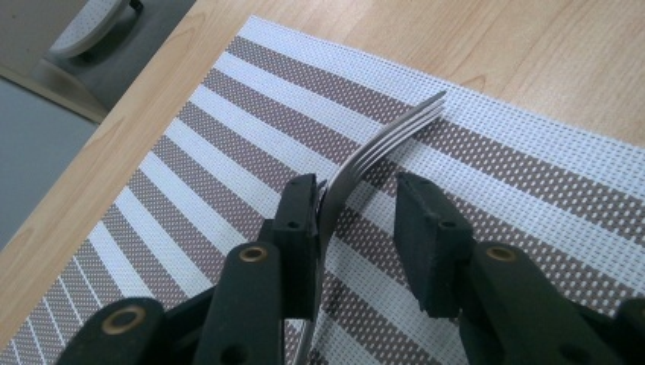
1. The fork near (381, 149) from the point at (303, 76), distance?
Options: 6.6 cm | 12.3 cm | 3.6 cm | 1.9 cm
6.6 cm
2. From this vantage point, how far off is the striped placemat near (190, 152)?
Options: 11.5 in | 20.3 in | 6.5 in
6.5 in
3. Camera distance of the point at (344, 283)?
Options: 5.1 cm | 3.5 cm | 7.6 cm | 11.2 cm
11.2 cm
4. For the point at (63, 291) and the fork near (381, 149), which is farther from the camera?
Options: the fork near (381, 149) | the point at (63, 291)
the point at (63, 291)
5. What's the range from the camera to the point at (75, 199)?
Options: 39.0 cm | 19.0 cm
19.0 cm
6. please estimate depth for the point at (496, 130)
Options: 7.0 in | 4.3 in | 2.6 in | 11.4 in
4.3 in
